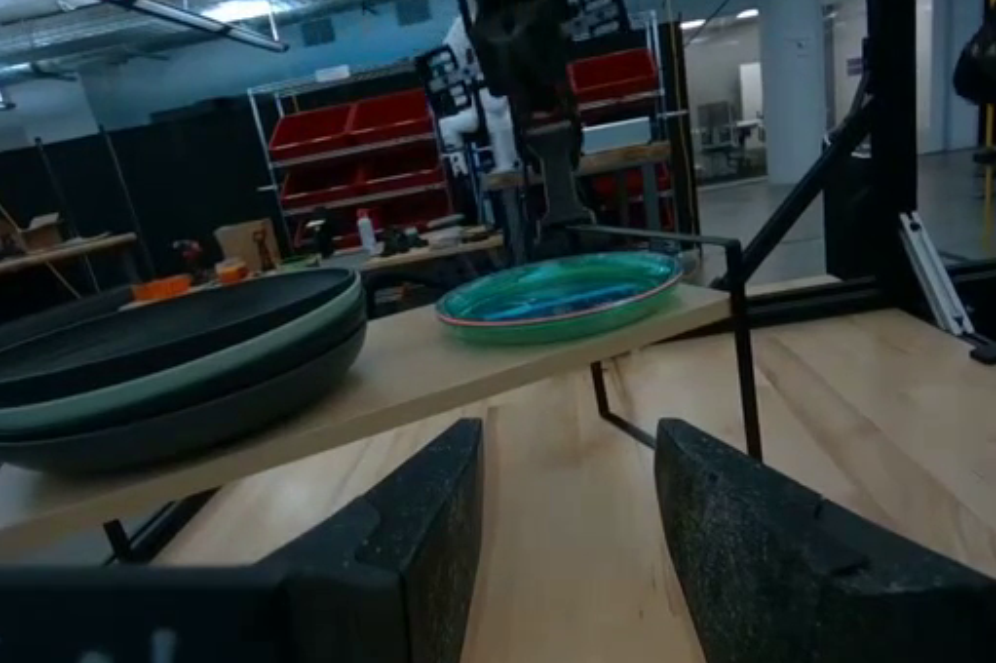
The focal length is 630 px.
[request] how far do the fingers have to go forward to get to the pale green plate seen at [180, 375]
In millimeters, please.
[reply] approximately 137 millimetres
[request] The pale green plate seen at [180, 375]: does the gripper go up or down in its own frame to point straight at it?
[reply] down
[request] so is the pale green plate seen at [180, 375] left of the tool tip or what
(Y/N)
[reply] Y
